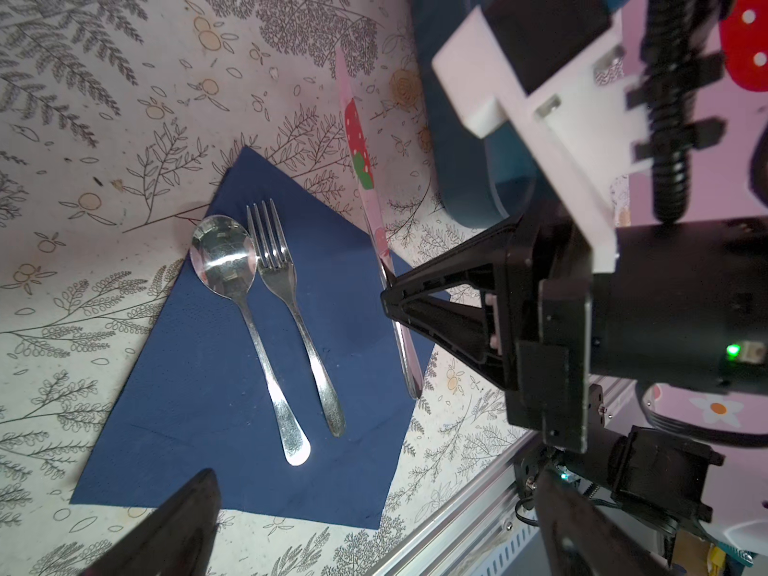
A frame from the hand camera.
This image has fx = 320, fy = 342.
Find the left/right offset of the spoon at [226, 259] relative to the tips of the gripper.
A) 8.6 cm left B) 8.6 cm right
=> A) 8.6 cm left
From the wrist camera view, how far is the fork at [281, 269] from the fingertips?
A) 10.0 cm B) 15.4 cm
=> B) 15.4 cm
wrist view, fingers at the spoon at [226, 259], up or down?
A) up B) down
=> A) up
